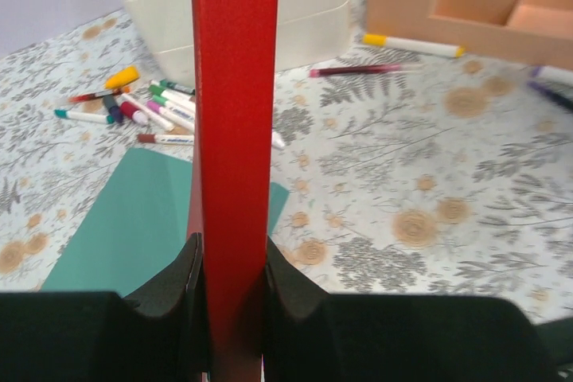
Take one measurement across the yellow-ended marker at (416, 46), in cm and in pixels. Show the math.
True size: about 12.3 cm
Edge pixels: (363, 38), (463, 53)
Size in pixels = sqrt((463 - 363)^2 + (53 - 38)^2) = 101 px
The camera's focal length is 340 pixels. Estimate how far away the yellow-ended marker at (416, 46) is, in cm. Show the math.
Depth = focal length * true size / size in pixels = 340 * 12.3 / 101 = 41.4 cm
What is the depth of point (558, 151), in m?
0.343
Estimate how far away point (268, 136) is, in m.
0.086
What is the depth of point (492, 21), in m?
0.403
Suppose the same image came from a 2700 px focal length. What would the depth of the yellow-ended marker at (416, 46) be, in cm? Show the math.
Depth = focal length * true size / size in pixels = 2700 * 12.3 / 101 = 328.8 cm
